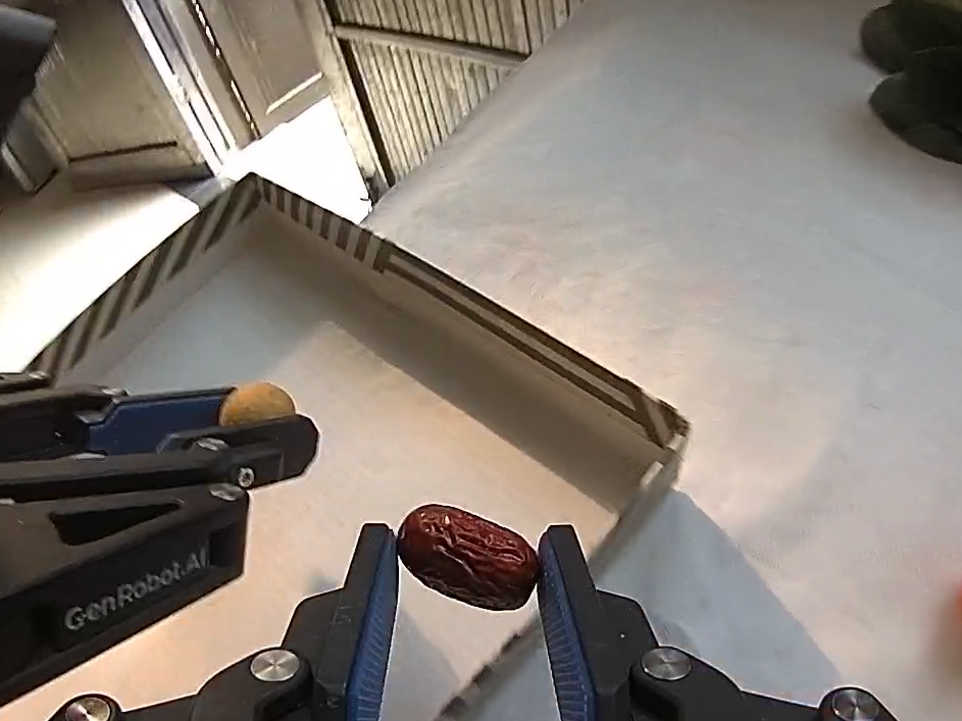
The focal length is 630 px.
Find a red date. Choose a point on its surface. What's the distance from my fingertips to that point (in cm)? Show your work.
Where the fingertips would meet: pixel (459, 559), depth ~ 12.9 cm
Red date: pixel (458, 553), depth ~ 11.6 cm
Ahead = object depth - fingertip depth = 11.6 - 12.9 = -1.3 cm
Right of the fingertips ~ 0.0 cm
Down from the fingertips ~ -0.5 cm
Distance = sqrt(ahead**2 + right**2 + down**2) = sqrt((-1.3)**2 + 0.0**2 + (-0.5)**2) = 1.4 cm
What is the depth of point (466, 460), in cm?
20.5
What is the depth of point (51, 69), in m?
1.555
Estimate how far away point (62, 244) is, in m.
1.797
